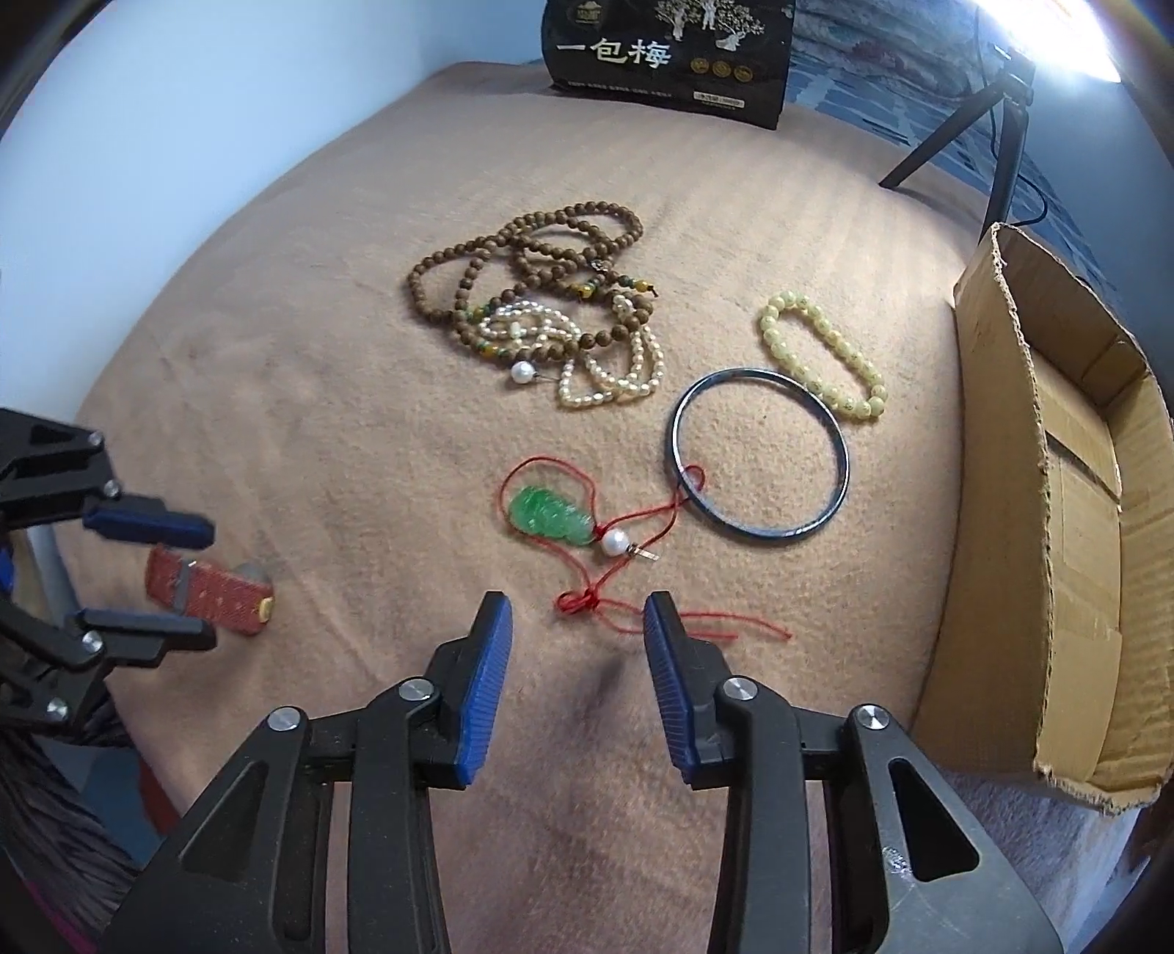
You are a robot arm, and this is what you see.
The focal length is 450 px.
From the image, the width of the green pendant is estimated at 1.6 centimeters.
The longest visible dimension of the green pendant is 3.1 centimeters.
